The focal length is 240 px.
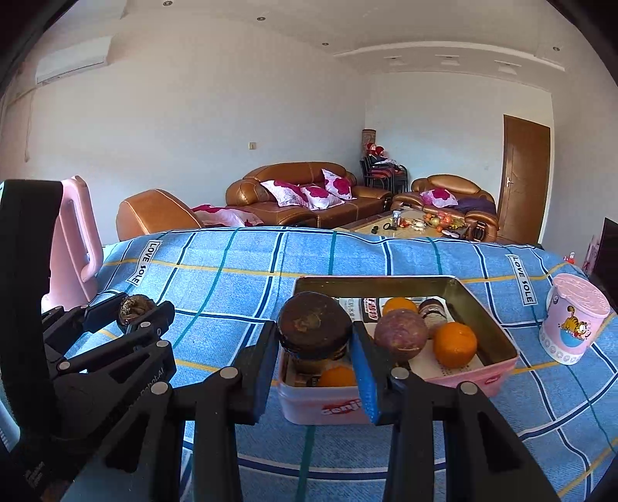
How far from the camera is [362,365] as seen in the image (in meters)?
0.09

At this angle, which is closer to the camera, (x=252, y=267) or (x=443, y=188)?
(x=252, y=267)

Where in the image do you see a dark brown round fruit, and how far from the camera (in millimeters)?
(315,323), 112 millimeters

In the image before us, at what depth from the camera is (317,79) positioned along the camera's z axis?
2776 millimetres

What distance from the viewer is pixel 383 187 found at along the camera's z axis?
3591 mm

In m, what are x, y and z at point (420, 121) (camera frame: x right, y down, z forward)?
(1.905, -2.529, 3.287)

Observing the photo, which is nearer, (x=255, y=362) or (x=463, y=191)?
(x=255, y=362)

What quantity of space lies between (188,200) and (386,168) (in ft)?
9.71

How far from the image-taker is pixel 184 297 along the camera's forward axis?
0.973ft

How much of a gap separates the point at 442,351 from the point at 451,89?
4580mm

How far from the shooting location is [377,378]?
7.3 centimetres

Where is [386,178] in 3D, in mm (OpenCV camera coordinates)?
(1208, -1400, 3496)

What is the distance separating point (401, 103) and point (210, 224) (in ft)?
13.29

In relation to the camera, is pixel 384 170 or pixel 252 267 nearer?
pixel 252 267

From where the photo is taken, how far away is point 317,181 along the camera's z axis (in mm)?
2905

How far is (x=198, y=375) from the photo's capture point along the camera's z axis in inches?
7.27

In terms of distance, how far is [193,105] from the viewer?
176.0 cm

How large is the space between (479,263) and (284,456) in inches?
13.67

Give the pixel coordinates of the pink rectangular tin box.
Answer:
(498, 361)
